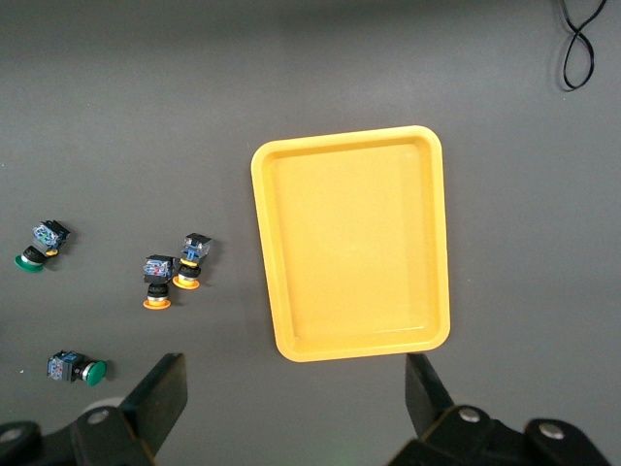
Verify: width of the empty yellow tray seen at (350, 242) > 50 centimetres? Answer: No.
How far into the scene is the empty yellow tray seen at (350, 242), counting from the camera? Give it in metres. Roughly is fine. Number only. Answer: 0.57
